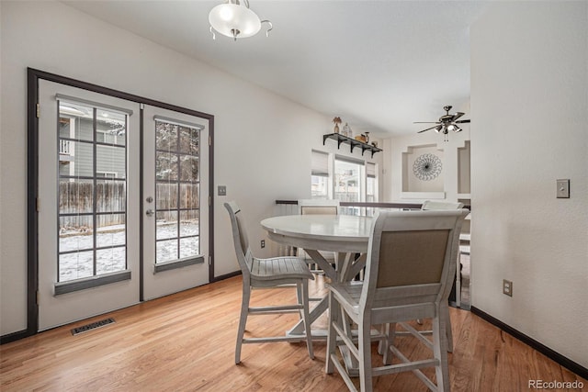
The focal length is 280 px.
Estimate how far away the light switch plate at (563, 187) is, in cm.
166.0
